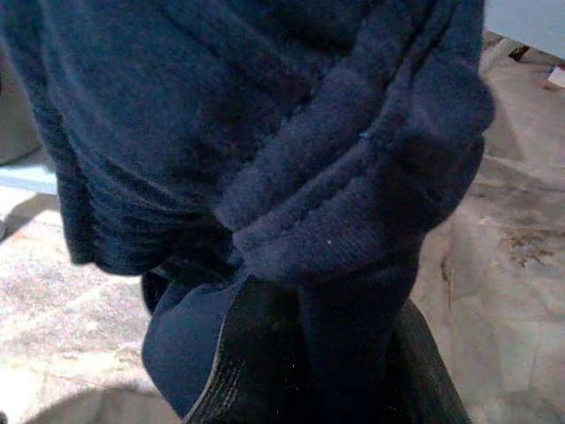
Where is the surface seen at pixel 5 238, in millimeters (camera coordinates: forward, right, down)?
(760, -600, 68)

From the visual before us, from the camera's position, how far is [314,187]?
5.4 centimetres

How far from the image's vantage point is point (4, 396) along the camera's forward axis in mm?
614

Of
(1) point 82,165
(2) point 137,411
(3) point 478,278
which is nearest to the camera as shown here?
(1) point 82,165

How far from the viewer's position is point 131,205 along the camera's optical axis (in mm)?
88

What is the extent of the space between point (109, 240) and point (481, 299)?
0.991 meters

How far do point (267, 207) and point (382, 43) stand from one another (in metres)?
0.030

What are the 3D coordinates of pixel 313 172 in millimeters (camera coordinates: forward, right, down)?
(54, 5, -5)

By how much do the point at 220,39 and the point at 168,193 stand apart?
3.0 cm

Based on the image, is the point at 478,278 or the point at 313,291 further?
the point at 478,278

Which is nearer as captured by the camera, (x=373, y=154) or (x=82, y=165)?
(x=373, y=154)

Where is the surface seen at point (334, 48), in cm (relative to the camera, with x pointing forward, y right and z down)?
(5.4, 0.8, -2.4)

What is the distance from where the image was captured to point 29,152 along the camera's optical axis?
57.5cm

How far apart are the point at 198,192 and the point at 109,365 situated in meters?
0.748

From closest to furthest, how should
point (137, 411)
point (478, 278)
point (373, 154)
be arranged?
1. point (373, 154)
2. point (137, 411)
3. point (478, 278)

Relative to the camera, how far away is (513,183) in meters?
1.128

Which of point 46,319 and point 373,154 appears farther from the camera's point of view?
point 46,319

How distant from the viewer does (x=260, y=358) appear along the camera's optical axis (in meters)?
0.057

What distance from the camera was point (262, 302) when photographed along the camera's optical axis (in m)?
0.064

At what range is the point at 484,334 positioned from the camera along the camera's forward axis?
33.40 inches

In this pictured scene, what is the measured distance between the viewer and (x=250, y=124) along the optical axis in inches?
2.21

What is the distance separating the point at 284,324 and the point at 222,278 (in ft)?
0.209

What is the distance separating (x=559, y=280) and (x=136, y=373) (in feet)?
3.537
